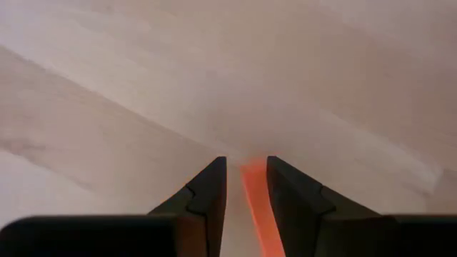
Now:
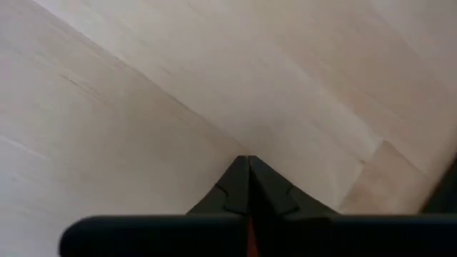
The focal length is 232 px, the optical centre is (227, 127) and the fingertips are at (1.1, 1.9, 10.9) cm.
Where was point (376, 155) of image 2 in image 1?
[438, 186]
